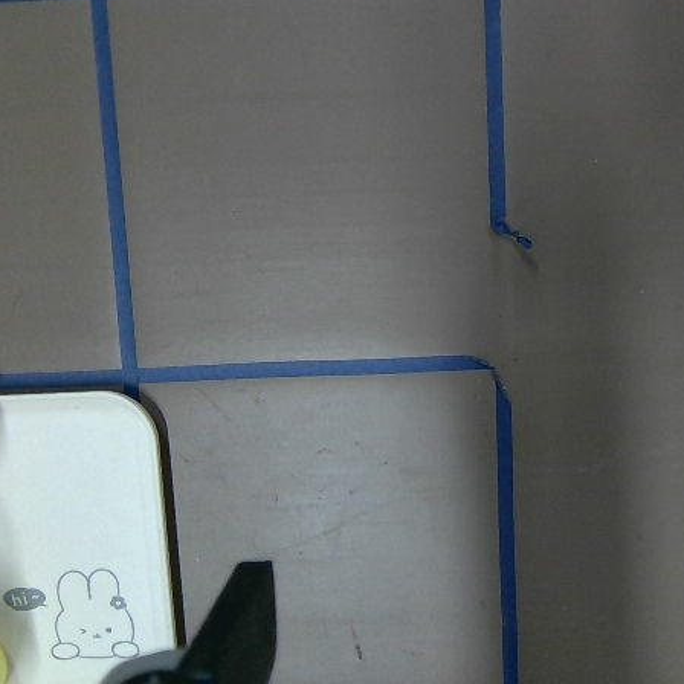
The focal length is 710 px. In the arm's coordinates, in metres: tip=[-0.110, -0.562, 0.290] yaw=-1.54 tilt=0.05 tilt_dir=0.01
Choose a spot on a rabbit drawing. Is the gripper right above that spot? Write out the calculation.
Rabbit drawing: pixel (87, 623)
Where the gripper would land: (464, 382)
Offset right in the picture ≈ -0.254 m
Offset up in the picture ≈ -0.159 m
Picture right, in the arm's axes = (cos(yaw), sin(yaw)) = (cos(-1.54), sin(-1.54)) = (0.031, -1.000)
Picture up, in the arm's axes = (-sin(yaw), cos(yaw)) = (1.000, 0.031)
Move = offset right * picture right + offset up * picture up = -0.254 * (0.031, -1.000) + (-0.159) * (1.000, 0.031) = (-0.167, 0.249) m
New position = tip + move = (-0.110, -0.562) + (-0.167, 0.249) = (-0.277, -0.313) m
Length of the move = sqrt((-0.167)^2 + 0.249^2) = 0.300 m
Lined up (within 0.02 m)? 0.300 >= 0.02, so no
